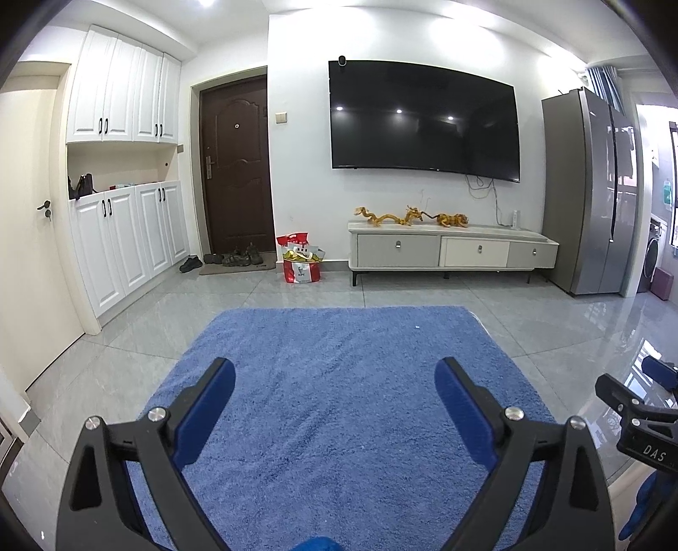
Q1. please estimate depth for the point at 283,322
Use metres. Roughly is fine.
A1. 0.5 m

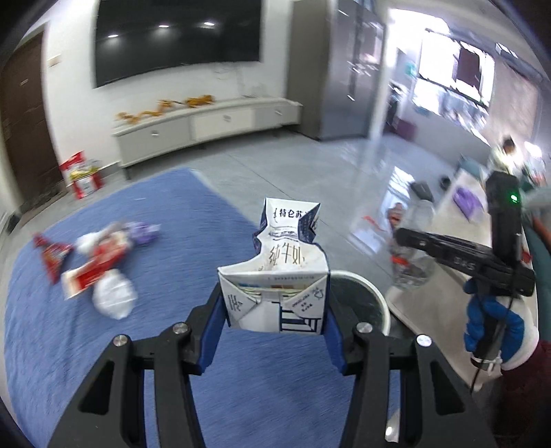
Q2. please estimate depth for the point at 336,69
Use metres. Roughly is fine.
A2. 1.5 m

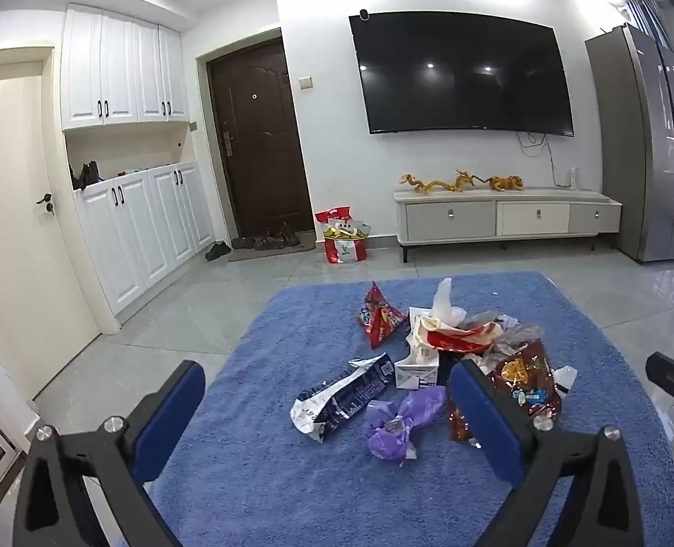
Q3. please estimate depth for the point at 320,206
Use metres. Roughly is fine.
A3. 2.1 m

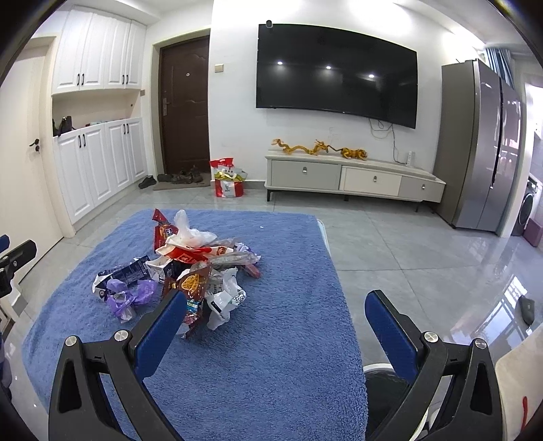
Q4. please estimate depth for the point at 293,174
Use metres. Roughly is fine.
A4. 1.7 m

